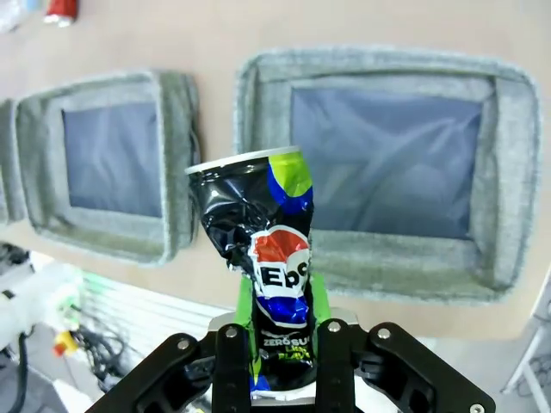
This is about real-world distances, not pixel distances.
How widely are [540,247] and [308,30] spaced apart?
391 mm

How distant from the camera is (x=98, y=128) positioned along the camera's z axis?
1.299ft

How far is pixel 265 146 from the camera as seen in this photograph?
1.104ft

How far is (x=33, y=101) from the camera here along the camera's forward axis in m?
0.348

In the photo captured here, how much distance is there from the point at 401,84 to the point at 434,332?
31.8 centimetres

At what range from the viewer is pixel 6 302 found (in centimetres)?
53.3

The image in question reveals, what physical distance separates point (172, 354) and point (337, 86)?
0.960 feet

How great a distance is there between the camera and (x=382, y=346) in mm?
100

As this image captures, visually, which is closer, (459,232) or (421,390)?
(421,390)

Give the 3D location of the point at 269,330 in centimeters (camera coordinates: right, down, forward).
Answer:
(-0.1, 5.0, 13.0)

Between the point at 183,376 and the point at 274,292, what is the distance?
0.161 ft

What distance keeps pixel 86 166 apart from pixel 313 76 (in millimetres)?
354

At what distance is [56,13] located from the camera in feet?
1.040

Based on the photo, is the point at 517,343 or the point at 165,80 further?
the point at 517,343

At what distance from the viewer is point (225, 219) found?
123 mm

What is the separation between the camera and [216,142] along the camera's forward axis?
0.365m

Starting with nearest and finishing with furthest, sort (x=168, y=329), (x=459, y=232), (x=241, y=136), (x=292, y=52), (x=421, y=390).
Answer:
(x=421, y=390), (x=292, y=52), (x=241, y=136), (x=459, y=232), (x=168, y=329)

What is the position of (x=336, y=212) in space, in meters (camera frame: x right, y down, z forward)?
(0.072, -0.003, 0.347)

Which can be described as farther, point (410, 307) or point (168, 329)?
point (168, 329)

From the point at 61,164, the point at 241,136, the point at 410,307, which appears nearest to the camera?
the point at 241,136

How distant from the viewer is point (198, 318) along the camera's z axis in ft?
2.049

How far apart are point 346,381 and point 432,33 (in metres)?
0.344

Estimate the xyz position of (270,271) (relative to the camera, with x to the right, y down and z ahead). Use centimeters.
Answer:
(0.0, 2.2, 12.4)
